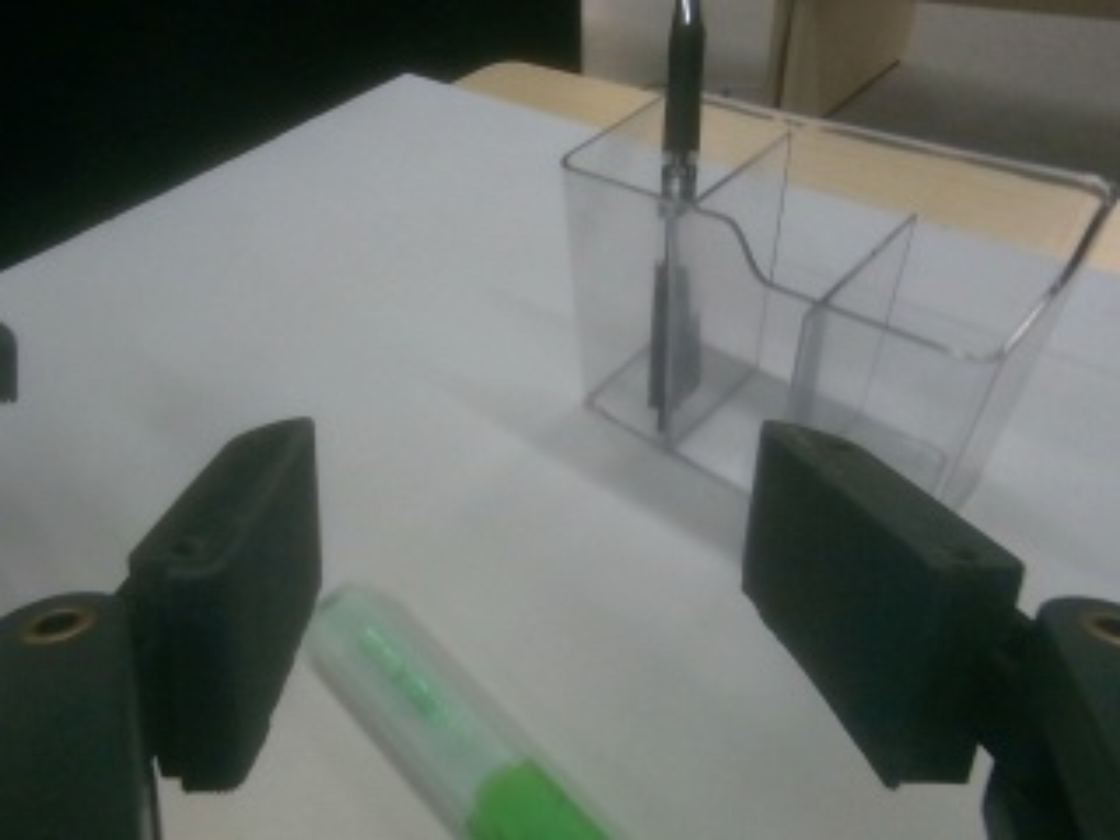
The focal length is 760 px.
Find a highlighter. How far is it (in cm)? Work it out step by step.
Pixel: (463, 754)
Edges: (404, 771), (489, 698)
Span in pixels = √((489 - 404)² + (771 - 698)²) = 112 px
Actual span ≈ 3.1 cm
Depth = focal length × actual span / span in pixels = 760 × 3.1 / 112 = 21.0 cm
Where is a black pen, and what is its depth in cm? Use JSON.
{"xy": [673, 320], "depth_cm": 23.1}
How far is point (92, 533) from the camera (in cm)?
29.1
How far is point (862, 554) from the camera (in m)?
0.077
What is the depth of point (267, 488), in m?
0.080
